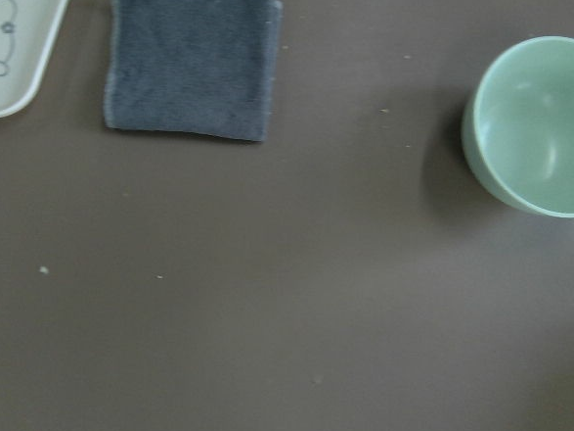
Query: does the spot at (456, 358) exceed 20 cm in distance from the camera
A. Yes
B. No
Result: A.
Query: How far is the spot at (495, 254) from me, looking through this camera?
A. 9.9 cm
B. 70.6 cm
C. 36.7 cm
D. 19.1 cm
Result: C.
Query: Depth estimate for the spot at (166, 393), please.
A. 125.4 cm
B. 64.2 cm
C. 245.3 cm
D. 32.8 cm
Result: D.
